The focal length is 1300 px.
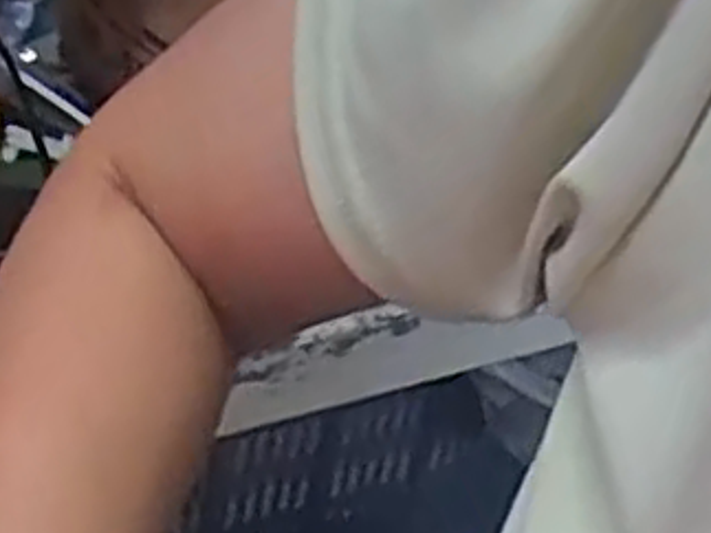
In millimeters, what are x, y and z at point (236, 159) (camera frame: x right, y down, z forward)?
(-34, -30, 369)

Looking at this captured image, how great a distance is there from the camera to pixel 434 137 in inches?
10.77

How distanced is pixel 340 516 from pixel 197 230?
900mm

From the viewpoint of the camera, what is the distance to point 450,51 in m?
0.27

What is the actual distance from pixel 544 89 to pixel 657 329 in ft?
0.16

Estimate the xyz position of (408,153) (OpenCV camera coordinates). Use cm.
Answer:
(1.0, -2.3, 27.7)

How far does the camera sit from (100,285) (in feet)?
1.19

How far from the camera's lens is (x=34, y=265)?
1.189 ft

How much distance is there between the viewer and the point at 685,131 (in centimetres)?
24.5

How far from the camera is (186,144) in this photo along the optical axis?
366 millimetres

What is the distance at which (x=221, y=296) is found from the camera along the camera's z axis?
0.38 m

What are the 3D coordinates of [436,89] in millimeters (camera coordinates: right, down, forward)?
(16, -36, 270)

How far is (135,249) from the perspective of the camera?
365mm

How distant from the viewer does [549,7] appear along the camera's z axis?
0.25 meters

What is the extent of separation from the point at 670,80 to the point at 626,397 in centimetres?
6.2
